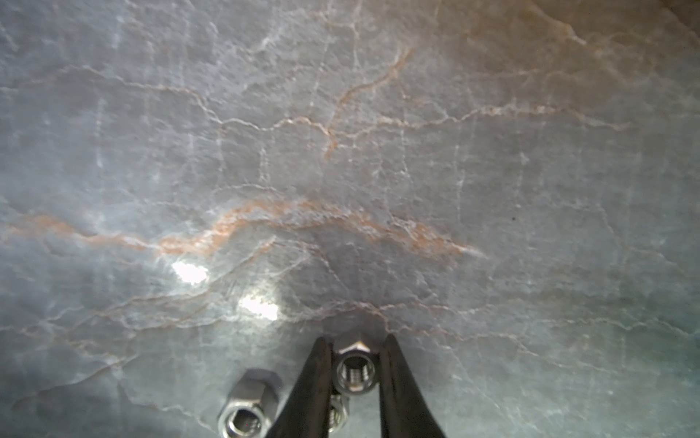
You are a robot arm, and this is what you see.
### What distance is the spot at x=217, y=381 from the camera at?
About 9.6 cm from the camera.

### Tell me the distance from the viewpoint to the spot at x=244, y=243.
Maybe 8.9 cm.

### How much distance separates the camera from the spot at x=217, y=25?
The camera is 8.0 cm from the spot at x=217, y=25.

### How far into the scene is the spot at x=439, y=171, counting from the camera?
It's about 8.8 cm away.

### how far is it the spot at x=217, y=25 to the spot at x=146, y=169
Around 5.1 cm, point to point.

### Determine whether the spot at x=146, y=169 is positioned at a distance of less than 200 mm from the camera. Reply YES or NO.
YES

